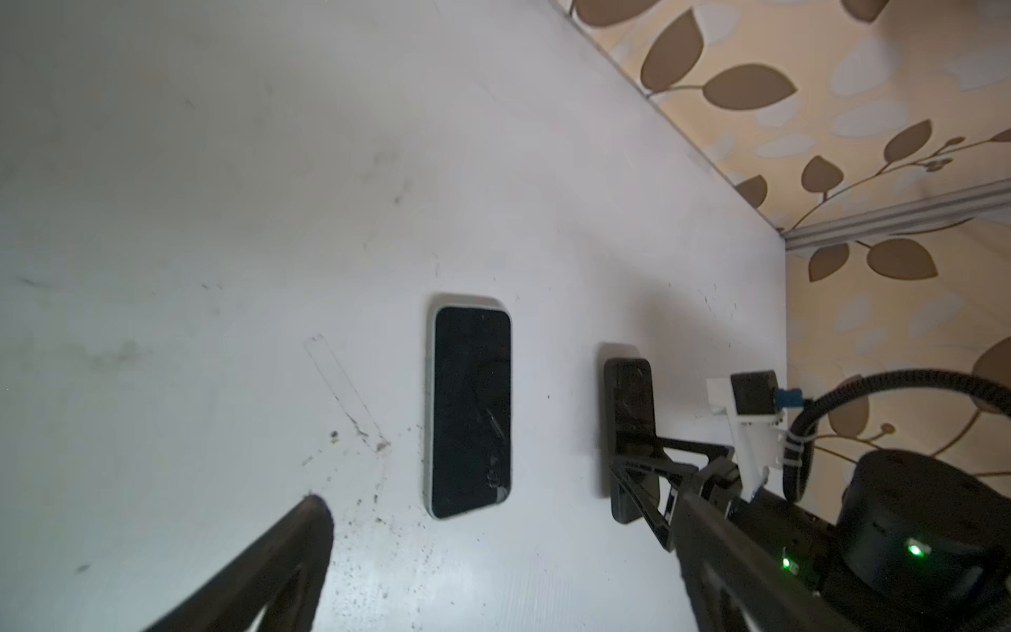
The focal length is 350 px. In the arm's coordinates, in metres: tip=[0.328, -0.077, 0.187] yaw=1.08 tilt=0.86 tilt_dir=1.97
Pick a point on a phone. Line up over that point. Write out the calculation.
Phone: pixel (468, 472)
Going straight down, the gripper lands at: (344, 438)
Offset right in the picture ≈ 0.089 m
Offset up in the picture ≈ -0.031 m
Picture right, in the arm's axes = (cos(yaw), sin(yaw)) = (cos(1.08), sin(1.08)) = (0.471, 0.882)
Picture up, in the arm's axes = (-sin(yaw), cos(yaw)) = (-0.882, 0.471)
Move = offset right × picture right + offset up × picture up = 0.089 × (0.471, 0.882) + (-0.031) × (-0.882, 0.471) = (0.069, 0.064) m
Goal = tip + move = (0.328, -0.077) + (0.069, 0.064) = (0.397, -0.013) m
Length of the move = √(0.069² + 0.064²) = 0.094 m
Lined up before moving (within 0.02 m)? 0.094 ≥ 0.02, so no
